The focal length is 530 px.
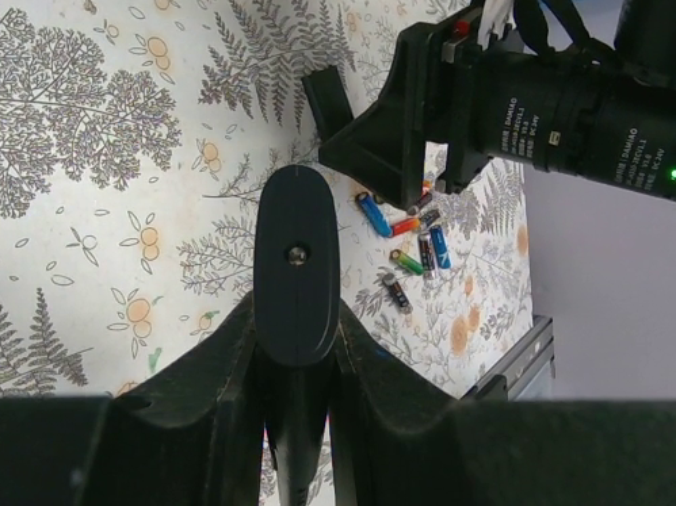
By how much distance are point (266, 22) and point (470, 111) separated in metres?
0.140

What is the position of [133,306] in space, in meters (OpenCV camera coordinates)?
(-0.099, 0.026, 0.251)

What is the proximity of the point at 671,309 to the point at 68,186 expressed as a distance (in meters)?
0.718

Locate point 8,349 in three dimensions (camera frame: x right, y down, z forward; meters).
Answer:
(-0.133, 0.039, 0.205)

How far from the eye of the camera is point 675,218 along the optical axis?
2.166ft

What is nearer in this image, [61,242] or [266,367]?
[266,367]

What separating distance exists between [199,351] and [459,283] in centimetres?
47.7

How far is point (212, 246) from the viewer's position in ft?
0.950

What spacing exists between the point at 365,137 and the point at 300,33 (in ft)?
0.304

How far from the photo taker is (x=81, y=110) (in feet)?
0.748

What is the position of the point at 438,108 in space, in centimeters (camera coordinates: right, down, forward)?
(5.2, -7.5, 28.0)

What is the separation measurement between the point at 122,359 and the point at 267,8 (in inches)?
8.79

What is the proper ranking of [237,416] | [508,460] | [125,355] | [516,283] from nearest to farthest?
[508,460], [237,416], [125,355], [516,283]

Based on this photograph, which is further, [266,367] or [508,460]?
[266,367]

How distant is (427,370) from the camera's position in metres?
0.497

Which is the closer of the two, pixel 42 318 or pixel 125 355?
pixel 42 318

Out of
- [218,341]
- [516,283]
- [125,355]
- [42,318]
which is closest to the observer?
[218,341]

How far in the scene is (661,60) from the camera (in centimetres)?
21.8

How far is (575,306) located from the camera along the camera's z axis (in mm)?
757

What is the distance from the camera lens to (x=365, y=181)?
1.086 feet

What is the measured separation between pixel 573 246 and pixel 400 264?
386 millimetres

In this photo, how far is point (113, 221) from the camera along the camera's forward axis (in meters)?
0.241

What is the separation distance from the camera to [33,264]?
213 millimetres
